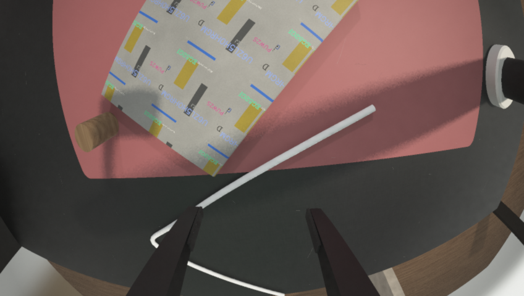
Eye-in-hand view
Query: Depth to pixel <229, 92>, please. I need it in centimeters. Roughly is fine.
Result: Around 15 cm.
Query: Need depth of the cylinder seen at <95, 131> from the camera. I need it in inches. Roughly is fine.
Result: Around 5 in.
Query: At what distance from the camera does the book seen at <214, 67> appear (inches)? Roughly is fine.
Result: Around 6 in.
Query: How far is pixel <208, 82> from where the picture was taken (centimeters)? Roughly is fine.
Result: Around 15 cm.
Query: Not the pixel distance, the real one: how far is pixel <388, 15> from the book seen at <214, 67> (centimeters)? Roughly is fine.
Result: Around 16 cm.
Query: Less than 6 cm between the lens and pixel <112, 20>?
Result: Nope.
